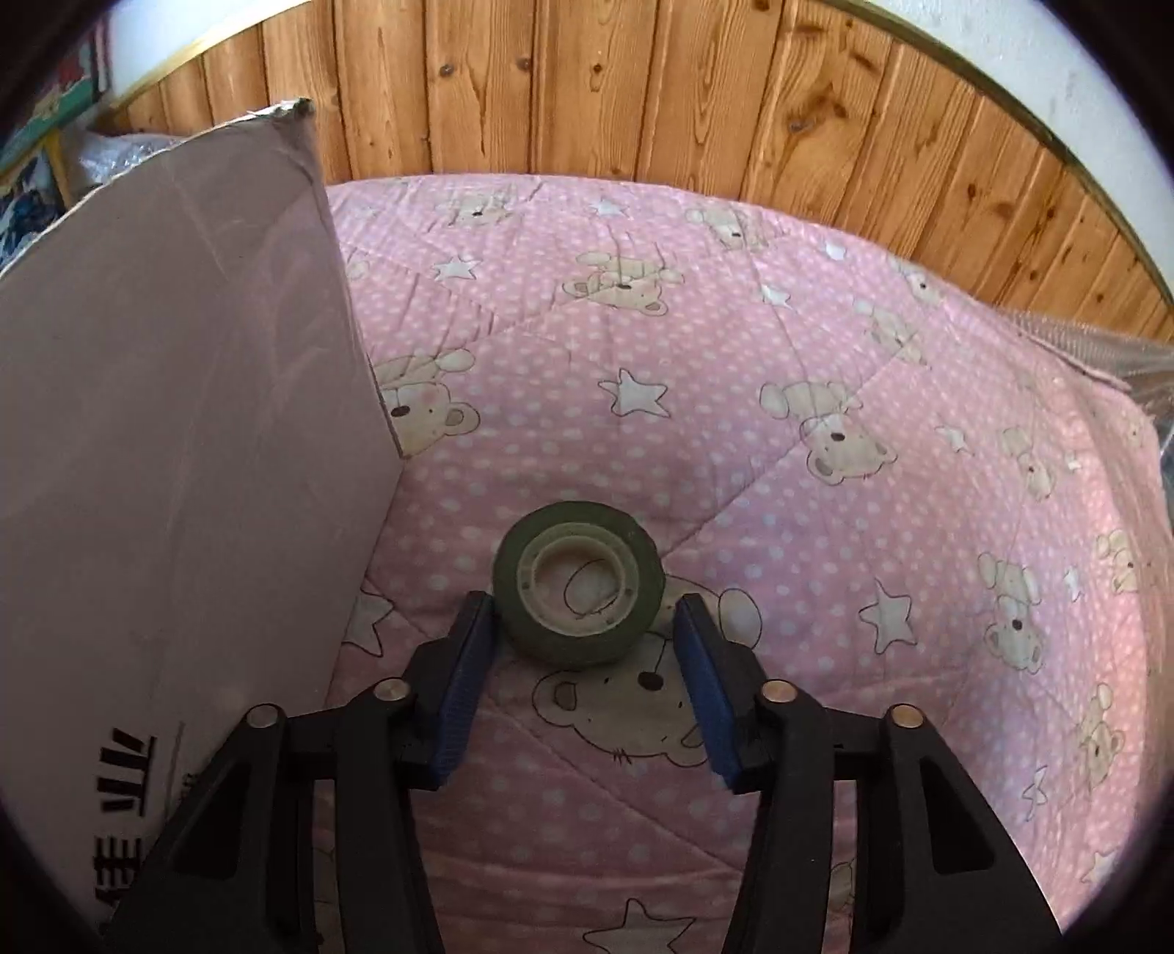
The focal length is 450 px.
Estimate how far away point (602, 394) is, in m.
0.17
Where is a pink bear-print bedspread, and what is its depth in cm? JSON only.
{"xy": [902, 501], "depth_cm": 15.6}
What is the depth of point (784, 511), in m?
0.15
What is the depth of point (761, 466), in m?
0.16
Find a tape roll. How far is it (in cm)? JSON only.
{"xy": [560, 637], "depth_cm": 11.1}
